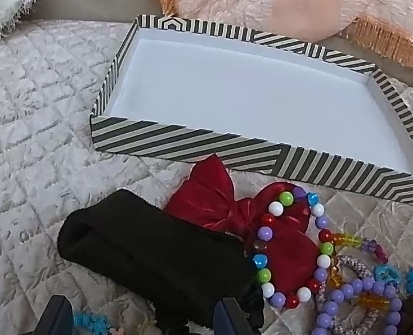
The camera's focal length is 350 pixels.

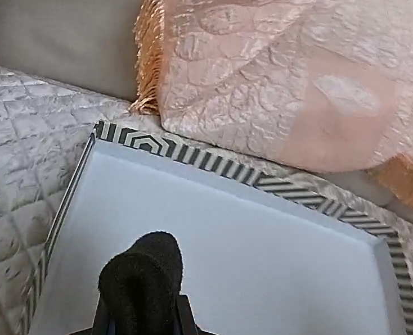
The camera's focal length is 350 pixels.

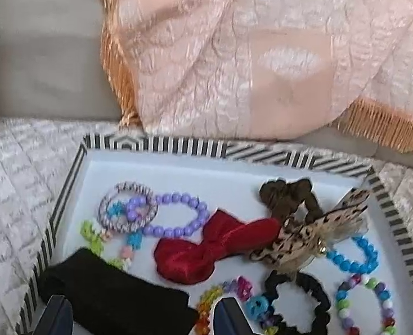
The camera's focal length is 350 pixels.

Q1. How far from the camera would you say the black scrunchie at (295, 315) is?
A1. Around 25.5 cm.

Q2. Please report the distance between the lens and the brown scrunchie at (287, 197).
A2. It's 34.1 cm away.

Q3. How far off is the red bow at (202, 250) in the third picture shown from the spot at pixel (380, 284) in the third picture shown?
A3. Straight line: 17.3 cm.

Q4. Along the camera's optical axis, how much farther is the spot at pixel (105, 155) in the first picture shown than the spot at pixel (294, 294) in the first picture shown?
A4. The spot at pixel (105, 155) in the first picture shown sits 7.1 cm further back.

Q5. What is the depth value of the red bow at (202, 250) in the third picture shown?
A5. 27.0 cm from the camera.

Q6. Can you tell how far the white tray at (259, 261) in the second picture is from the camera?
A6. The camera is 28.1 cm from the white tray at (259, 261) in the second picture.

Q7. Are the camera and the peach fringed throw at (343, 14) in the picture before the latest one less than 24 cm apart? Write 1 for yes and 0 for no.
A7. 0

